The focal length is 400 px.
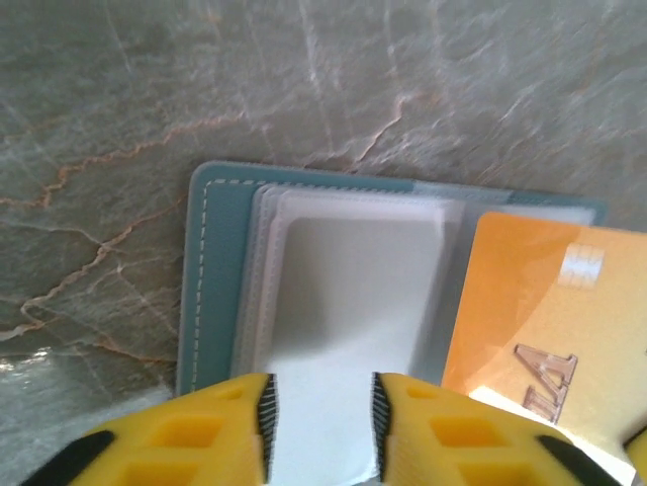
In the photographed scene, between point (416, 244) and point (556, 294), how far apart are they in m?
0.039

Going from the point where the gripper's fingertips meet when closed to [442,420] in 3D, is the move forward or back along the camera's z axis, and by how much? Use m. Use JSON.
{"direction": "back", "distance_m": 0.024}

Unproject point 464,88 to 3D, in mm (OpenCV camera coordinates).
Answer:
(40, -43, 109)

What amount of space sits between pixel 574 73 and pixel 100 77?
138mm

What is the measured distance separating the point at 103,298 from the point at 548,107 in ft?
0.459

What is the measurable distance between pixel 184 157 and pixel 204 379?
0.170 feet

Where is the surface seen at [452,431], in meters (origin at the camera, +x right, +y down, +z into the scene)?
(0.024, 0.034, 0.071)

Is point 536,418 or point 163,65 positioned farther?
point 536,418

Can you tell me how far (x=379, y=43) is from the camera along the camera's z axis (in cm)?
9.3

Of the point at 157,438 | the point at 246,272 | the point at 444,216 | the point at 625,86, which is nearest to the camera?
the point at 157,438

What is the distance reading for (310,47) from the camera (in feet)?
0.281

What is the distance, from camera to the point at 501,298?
0.112 m

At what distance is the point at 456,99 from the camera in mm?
109

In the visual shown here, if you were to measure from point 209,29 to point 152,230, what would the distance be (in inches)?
1.63

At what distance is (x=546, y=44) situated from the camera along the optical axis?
0.118 metres

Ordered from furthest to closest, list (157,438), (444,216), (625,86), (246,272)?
(625,86), (444,216), (246,272), (157,438)

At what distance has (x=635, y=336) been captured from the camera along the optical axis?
9.8 cm

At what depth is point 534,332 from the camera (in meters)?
0.109

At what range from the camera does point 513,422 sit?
6.6 centimetres

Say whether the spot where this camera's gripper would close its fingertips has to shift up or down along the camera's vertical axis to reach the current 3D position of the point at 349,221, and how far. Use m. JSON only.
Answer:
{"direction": "up", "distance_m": 0.040}

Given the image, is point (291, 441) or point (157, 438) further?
point (291, 441)

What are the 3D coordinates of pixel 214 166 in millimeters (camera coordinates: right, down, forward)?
(-22, -16, 83)

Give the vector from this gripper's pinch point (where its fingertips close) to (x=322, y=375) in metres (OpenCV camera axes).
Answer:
(0.000, 0.000, 0.012)

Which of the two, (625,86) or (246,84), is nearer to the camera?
(246,84)

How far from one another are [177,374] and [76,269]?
1.33 inches

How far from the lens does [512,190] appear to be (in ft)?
0.437

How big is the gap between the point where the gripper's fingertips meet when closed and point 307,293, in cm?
2.3
